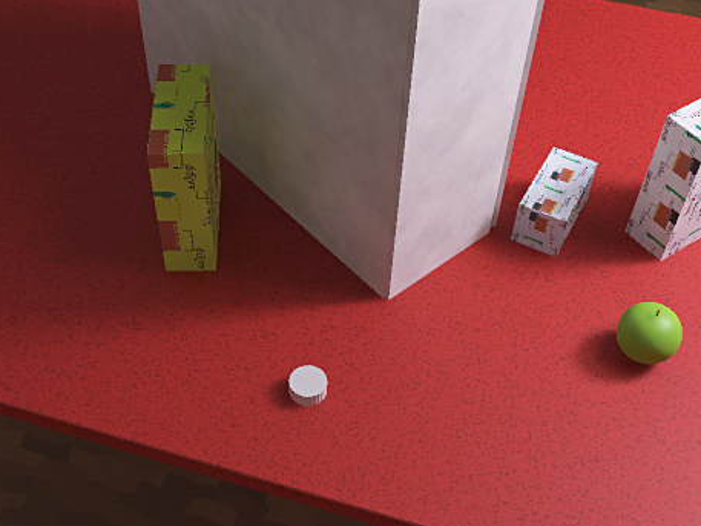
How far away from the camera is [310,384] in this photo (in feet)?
3.790

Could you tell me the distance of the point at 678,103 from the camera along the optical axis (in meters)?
1.536

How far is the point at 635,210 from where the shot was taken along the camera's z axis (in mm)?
1322

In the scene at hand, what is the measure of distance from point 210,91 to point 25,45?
1.621 ft

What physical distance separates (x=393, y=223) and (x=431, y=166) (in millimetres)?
81

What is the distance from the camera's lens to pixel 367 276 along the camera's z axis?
4.173 ft

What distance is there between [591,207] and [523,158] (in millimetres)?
125

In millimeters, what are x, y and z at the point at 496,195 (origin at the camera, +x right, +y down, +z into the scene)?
(186, -86, 1294)

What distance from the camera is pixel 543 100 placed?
5.021 feet

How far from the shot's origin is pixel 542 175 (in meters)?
1.325

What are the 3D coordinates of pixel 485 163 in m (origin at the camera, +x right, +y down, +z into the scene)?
(0.163, -0.120, 1.220)

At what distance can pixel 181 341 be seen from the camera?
1.212 metres

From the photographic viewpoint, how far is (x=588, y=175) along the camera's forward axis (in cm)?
132.8

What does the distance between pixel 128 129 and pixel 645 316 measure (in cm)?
76.7
